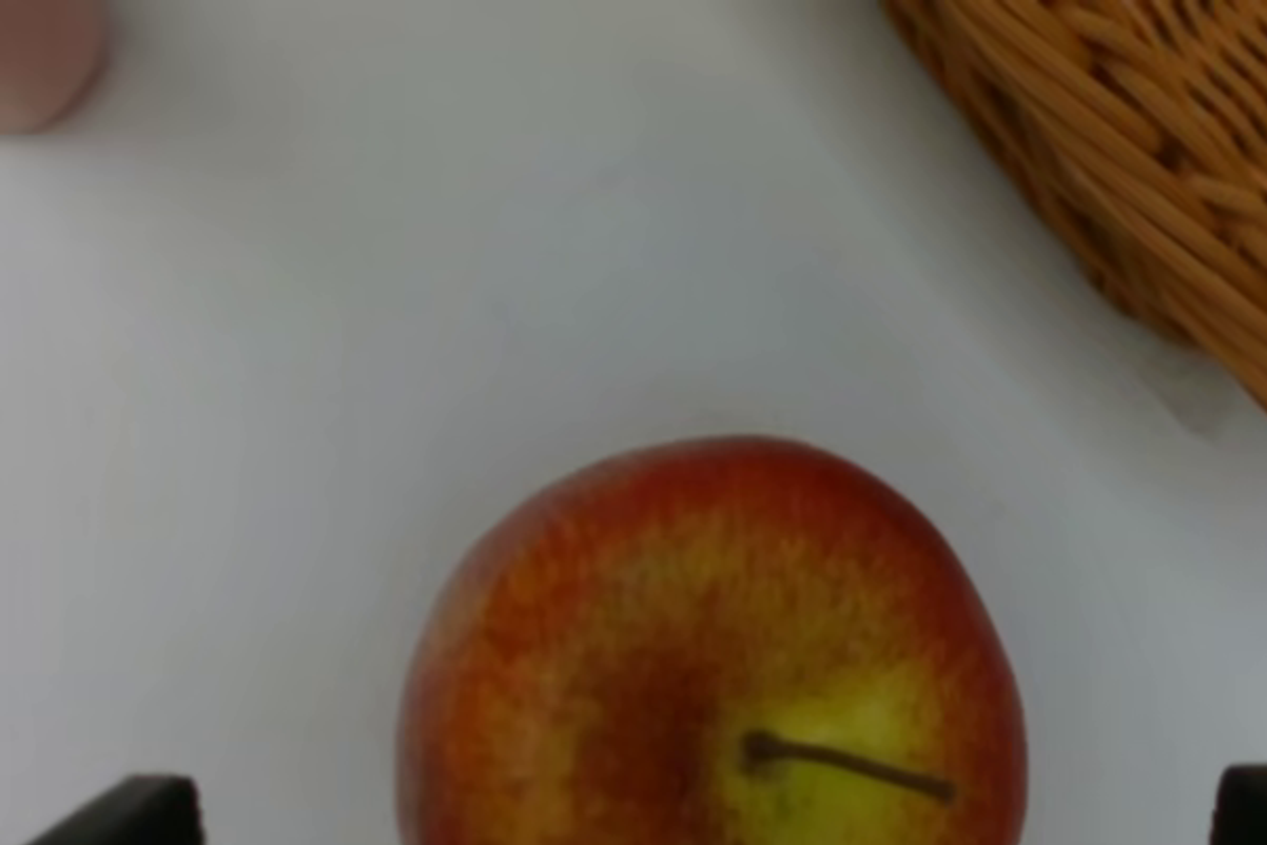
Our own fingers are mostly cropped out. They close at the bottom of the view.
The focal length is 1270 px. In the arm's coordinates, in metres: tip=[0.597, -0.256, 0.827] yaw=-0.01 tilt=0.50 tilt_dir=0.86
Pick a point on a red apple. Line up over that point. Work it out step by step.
Red apple: pixel (705, 738)
Where the gripper would land: (663, 798)
Offset right in the image: about 0.006 m
Offset up in the image: about 0.005 m
Image right, in the arm's axes = (cos(yaw), sin(yaw)) = (cos(-0.01), sin(-0.01)) = (1.000, -0.010)
Image up, in the arm's axes = (-sin(yaw), cos(yaw)) = (0.010, 1.000)
Move = offset right * image right + offset up * image up = 0.006 * (1.000, -0.010) + 0.005 * (0.010, 1.000) = (0.006, 0.005) m
New position = tip + move = (0.597, -0.256) + (0.006, 0.005) = (0.603, -0.251) m
Length of the move = sqrt(0.006^2 + 0.005^2) = 0.008 m
Lined up to begin with (within 0.02 m)? 0.008 < 0.02, so yes
